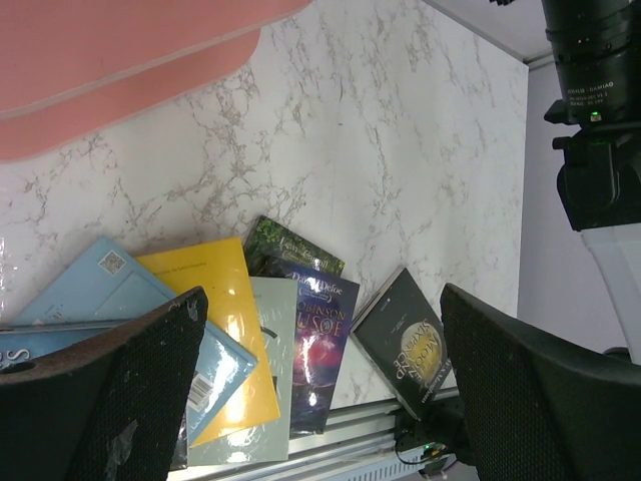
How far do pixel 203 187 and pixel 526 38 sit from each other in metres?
0.76

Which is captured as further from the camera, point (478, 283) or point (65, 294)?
point (478, 283)

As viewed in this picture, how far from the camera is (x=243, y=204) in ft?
1.69

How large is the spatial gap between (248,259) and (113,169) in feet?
0.61

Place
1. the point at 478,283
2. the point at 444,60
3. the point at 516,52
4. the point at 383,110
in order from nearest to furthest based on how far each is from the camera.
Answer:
the point at 383,110 < the point at 444,60 < the point at 478,283 < the point at 516,52

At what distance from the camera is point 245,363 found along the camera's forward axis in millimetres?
435

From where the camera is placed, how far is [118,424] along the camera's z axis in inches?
3.37

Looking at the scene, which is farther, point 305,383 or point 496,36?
point 496,36

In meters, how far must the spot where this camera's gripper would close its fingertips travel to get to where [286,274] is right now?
0.37

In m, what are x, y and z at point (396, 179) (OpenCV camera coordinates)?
(0.118, -0.105, 0.665)

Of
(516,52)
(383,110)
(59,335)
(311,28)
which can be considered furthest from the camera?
(516,52)

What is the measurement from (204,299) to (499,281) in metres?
0.80

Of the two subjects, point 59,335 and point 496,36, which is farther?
point 496,36

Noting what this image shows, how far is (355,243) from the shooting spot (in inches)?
24.28

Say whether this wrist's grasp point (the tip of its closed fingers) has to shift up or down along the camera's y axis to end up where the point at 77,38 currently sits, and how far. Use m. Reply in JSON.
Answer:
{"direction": "up", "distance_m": 0.148}

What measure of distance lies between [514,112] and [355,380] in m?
0.67

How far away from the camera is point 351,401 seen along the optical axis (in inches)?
24.13

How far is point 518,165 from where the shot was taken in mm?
871

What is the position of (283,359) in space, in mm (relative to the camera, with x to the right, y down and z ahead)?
(-52, 142, 476)

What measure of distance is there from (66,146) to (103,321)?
186mm

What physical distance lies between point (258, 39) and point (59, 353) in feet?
1.74

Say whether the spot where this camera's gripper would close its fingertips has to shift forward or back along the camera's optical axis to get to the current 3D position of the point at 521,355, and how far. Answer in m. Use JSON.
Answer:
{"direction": "back", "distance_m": 0.065}

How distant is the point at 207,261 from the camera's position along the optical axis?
445mm

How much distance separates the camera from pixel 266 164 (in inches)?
20.97

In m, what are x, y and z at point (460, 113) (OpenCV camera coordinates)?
(0.260, -0.249, 0.758)

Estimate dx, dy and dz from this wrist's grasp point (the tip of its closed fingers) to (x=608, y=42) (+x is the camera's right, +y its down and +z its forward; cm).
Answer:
(18.8, -15.0, 10.7)

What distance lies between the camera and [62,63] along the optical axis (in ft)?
0.80
